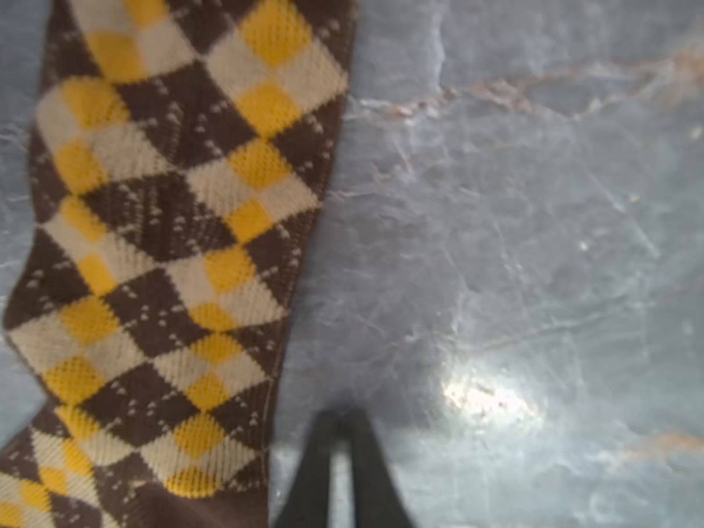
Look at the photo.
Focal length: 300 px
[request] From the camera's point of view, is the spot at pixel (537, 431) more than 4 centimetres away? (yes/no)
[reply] yes
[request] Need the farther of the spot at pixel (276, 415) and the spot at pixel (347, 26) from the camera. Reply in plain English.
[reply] My answer is the spot at pixel (276, 415).
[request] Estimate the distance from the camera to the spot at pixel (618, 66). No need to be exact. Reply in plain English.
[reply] Depth: 8 centimetres.
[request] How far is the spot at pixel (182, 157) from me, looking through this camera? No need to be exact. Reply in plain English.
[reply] Somewhere near 7 centimetres.
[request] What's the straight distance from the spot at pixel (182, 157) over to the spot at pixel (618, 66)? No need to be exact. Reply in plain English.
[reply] Close to 11 centimetres.
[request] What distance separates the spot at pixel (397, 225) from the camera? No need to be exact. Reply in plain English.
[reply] 8 centimetres.
